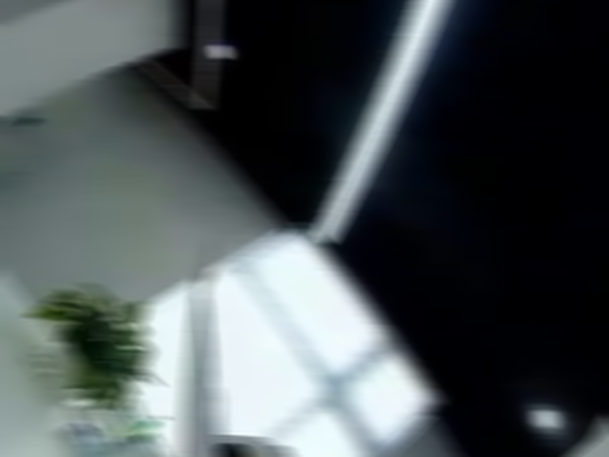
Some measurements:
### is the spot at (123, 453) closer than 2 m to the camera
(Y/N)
Y

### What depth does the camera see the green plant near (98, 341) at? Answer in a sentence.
It's about 1.02 m away.

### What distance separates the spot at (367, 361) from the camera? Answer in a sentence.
I'd estimate 2.89 m.

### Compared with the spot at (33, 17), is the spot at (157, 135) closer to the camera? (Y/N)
N

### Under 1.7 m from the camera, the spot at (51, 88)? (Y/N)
N

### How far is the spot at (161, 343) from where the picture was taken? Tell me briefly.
About 2.49 m from the camera.

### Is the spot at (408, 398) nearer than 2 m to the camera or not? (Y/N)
N

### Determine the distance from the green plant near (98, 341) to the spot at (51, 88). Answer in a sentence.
I'd say 2.25 m.

